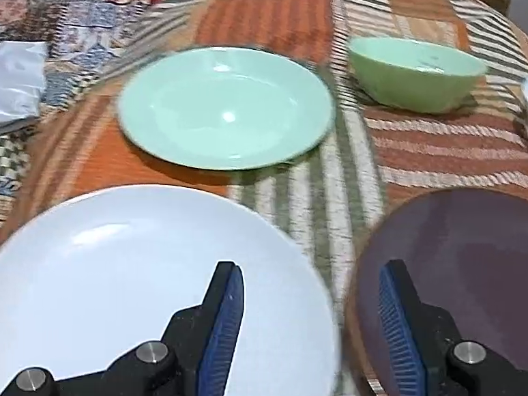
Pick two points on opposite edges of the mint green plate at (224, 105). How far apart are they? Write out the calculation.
True span ≈ 18.5 cm
Edge pixels: (117, 109), (334, 109)
Apparent span = 334 - 117 = 217 px
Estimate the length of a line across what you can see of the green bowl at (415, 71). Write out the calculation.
True span ≈ 12.5 cm
Edge pixels: (349, 63), (475, 88)
Apparent span = √((475 - 349)² + (88 - 63)²) = 128 px
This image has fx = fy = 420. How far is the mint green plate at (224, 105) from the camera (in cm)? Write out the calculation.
Distance = focal length × true span / apparent span = 420 × 18.5 / 217 = 35.8 cm
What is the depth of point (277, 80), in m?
0.40
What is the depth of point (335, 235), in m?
0.26
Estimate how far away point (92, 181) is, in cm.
26.5
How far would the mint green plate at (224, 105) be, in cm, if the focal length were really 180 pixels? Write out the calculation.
Distance = focal length × true span / apparent span = 180 × 18.5 / 217 = 15.3 cm
